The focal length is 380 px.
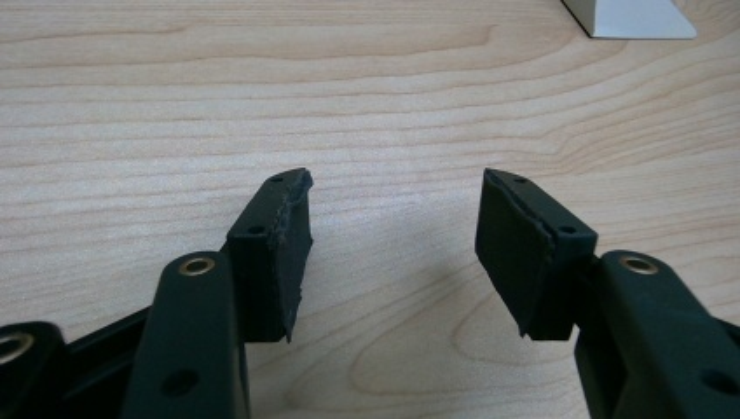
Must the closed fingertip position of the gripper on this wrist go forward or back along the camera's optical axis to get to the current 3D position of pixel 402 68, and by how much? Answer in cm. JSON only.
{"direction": "forward", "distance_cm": 4.0}

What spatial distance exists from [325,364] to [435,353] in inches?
1.16

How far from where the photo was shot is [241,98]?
12.8 cm

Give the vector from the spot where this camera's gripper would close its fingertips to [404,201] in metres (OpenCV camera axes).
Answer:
(0.001, -0.005, 0.011)

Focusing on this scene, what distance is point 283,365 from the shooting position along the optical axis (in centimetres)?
9.3

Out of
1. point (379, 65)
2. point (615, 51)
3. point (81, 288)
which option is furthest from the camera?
point (615, 51)

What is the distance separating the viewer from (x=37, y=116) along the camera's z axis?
11.0cm

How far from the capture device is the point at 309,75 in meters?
0.14

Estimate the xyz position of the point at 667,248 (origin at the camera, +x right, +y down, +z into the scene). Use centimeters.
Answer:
(10.8, 1.4, 13.6)

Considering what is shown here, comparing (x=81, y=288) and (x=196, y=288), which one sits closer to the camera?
(x=196, y=288)

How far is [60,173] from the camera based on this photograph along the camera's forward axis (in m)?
0.10

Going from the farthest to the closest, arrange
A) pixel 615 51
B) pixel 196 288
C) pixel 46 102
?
pixel 615 51 → pixel 46 102 → pixel 196 288

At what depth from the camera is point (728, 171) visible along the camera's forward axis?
0.16 m

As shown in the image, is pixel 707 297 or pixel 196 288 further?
pixel 707 297

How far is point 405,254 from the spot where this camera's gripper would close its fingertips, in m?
0.01

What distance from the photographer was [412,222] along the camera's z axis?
0.391 ft

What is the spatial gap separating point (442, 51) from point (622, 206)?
0.10m

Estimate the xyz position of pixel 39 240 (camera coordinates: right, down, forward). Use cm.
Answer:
(-8.3, 0.8, 9.5)

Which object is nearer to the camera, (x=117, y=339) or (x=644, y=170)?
(x=117, y=339)

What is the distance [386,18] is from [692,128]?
0.15m

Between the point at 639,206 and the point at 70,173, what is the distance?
190 millimetres

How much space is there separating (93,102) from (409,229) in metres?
0.10

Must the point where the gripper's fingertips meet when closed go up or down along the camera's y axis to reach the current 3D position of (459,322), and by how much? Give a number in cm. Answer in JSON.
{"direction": "down", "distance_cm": 3.0}

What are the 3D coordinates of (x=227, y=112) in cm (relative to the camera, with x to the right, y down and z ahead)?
(-4.7, -3.2, 12.5)

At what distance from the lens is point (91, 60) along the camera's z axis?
0.12 meters

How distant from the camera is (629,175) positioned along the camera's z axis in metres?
0.15

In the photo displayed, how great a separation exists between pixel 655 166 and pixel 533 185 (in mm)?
104
